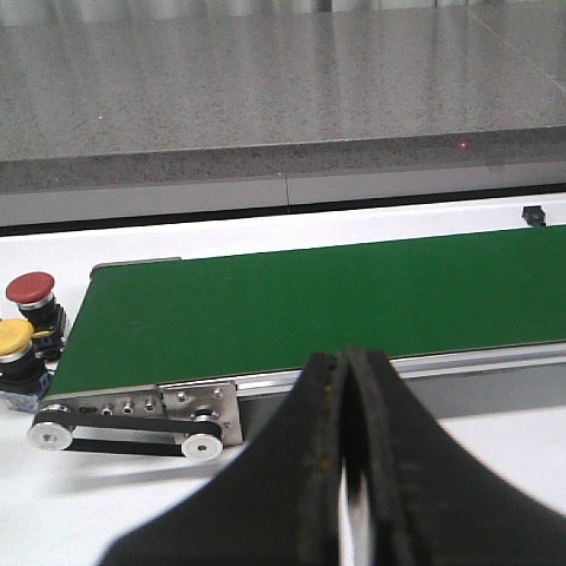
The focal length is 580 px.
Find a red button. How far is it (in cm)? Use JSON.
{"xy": [31, 288], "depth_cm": 48.6}
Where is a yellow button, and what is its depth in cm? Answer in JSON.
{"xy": [10, 335], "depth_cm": 43.8}
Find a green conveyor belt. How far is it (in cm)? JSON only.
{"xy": [172, 321], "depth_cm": 45.3}
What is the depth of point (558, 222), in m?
0.678
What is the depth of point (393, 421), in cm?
8.7
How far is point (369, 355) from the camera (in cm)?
11.4
